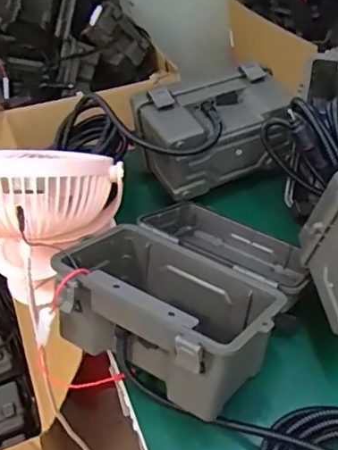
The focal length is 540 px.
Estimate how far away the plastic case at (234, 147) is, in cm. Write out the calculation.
Edge pixels: (138, 135), (293, 95)
True size ~ 18.0 cm
Size in the image = sqrt((293 - 138)**2 + (135 - 95)**2) = 160 px
Depth = focal length * true size / size in the image = 540 * 18.0 / 160 = 60.8 cm
